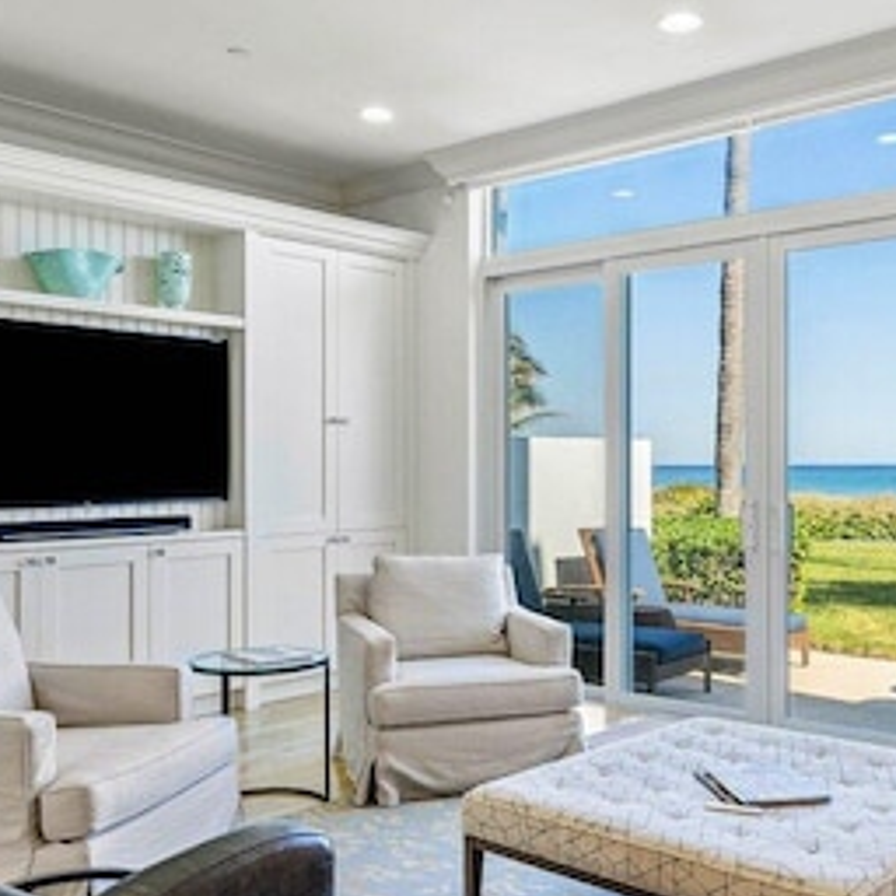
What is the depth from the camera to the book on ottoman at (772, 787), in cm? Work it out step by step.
Edge pixels: (703, 787), (830, 788)
True size parallel to the image plane ≈ 30.1 cm
Size in pixels = sqrt((830 - 703)^2 + (788 - 787)^2) = 127 px
Focal length ≈ 1120 px
Depth = focal length * true size / size in pixels = 1120 * 30.1 / 127 = 265.4 cm
